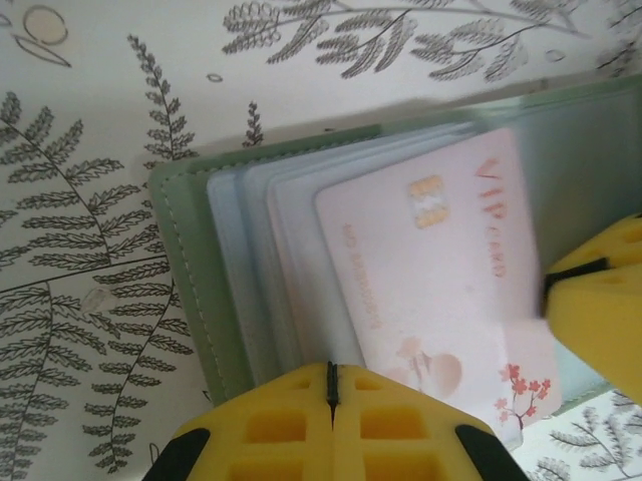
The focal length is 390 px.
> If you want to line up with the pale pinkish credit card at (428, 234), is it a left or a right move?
Right
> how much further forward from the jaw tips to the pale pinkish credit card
19 mm
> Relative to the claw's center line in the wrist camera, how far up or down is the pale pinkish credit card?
Up: 31 mm
